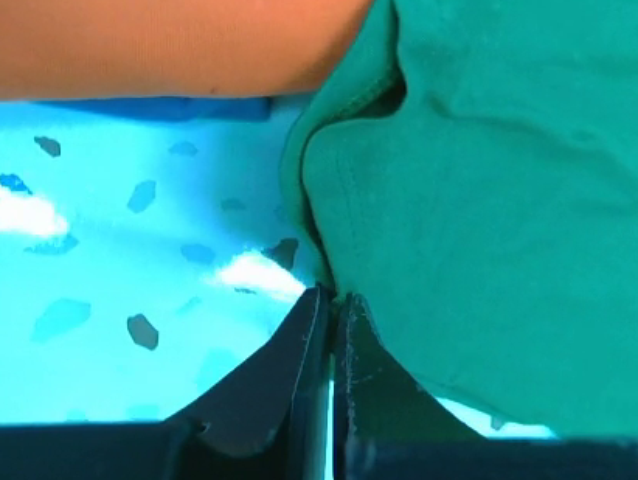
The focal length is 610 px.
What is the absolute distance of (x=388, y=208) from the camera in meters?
0.202

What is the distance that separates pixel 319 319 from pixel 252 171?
9.2cm

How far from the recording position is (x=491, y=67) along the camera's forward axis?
19.8cm

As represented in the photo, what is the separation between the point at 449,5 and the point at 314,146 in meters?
0.063

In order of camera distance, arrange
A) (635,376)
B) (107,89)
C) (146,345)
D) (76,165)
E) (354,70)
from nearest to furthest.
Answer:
1. (107,89)
2. (354,70)
3. (76,165)
4. (146,345)
5. (635,376)

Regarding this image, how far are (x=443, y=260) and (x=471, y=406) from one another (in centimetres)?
6.2

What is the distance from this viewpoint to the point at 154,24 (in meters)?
0.134

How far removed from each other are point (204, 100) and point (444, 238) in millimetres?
94

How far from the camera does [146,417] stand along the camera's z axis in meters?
0.216

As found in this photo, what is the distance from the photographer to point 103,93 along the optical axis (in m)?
0.145

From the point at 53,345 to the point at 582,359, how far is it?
19.6 centimetres

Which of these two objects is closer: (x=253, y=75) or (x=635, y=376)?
(x=253, y=75)

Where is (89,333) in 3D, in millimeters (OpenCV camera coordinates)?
(-74, 30, 203)

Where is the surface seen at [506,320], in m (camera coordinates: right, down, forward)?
(0.072, 0.031, 0.228)

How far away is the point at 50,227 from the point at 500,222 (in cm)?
15.0

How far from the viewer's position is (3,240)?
0.619 feet

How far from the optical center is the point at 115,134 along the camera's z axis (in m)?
0.189

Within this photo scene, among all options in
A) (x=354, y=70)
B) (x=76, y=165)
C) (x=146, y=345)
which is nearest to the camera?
(x=354, y=70)

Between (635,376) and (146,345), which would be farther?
(635,376)

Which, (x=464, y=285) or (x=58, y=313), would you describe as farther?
(x=464, y=285)

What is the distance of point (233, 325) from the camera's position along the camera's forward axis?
216mm

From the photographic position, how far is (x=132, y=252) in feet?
0.655

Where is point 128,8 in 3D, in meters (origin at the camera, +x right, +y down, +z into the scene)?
(-0.041, -0.050, 0.130)
